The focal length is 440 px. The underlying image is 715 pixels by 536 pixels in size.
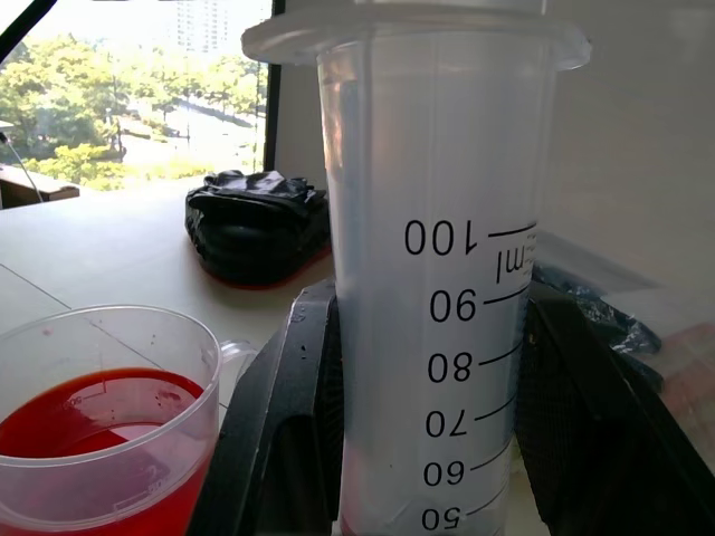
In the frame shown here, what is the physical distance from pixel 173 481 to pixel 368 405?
0.431 feet

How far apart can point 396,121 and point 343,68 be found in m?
0.01

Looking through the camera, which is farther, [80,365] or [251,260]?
[251,260]

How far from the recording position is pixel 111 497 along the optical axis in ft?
0.49

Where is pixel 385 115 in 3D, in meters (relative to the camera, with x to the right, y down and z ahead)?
(0.005, -0.022, 0.063)

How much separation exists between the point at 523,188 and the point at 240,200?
0.43 metres

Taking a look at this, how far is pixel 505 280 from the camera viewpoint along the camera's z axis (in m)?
0.07

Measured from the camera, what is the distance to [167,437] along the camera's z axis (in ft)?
0.52

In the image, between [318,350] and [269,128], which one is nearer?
[318,350]

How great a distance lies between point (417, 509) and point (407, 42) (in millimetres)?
78

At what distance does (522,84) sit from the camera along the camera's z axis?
6.2 centimetres

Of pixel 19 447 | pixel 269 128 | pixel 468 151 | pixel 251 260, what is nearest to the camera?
pixel 468 151

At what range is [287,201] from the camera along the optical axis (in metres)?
0.50

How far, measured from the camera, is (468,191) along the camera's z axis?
6.3 centimetres

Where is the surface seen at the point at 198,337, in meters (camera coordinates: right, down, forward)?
(-0.077, 0.035, 0.221)

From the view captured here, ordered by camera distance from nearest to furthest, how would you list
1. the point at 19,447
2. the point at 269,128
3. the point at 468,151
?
the point at 468,151, the point at 19,447, the point at 269,128

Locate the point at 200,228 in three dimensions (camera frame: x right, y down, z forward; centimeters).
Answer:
(-16.3, -4.2, 47.7)

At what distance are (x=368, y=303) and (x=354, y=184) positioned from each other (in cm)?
1.9

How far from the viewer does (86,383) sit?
0.719 feet

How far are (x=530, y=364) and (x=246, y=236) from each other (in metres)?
0.42

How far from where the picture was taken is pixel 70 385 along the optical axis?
0.21 m

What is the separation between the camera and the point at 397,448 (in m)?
0.08
